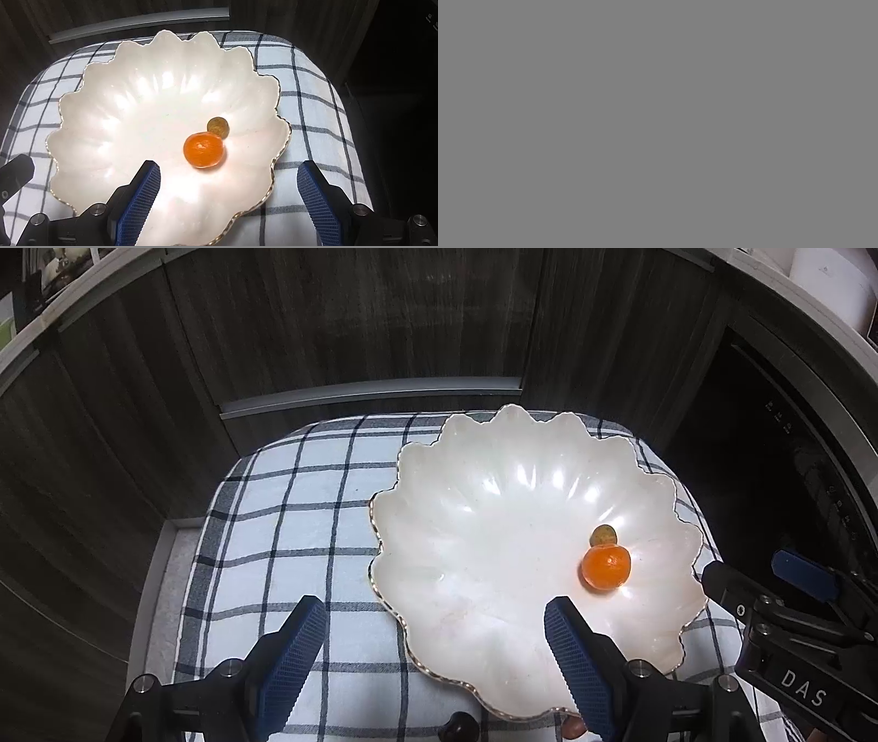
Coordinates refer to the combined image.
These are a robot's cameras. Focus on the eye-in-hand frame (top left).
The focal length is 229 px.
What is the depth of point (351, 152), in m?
0.273
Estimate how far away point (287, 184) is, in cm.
24.7
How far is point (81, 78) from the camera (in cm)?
35.4
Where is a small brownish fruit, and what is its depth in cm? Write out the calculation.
Position in the image: (218, 127)
Endpoints: (208, 121), (229, 132)
Span in pixels = √((229 − 208)² + (132 − 121)²) = 24 px
Physical span ≈ 2.9 cm
Distance = focal length × physical span / span in pixels = 229 × 2.9 / 24 = 27.7 cm
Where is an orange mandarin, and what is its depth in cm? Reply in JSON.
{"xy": [205, 151], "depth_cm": 23.7}
